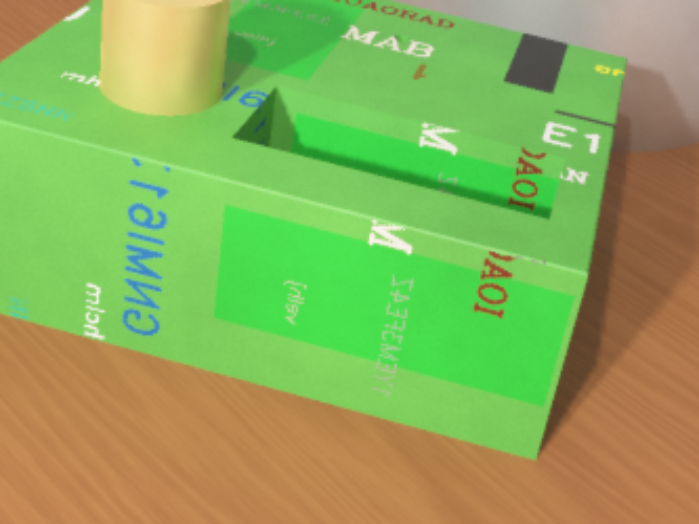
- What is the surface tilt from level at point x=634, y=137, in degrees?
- ~88°
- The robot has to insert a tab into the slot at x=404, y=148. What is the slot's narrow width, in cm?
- ~3 cm
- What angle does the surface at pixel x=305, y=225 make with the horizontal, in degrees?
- ~90°
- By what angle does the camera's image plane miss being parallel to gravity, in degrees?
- ~33°
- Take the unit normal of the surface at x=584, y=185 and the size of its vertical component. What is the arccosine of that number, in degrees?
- ~0°
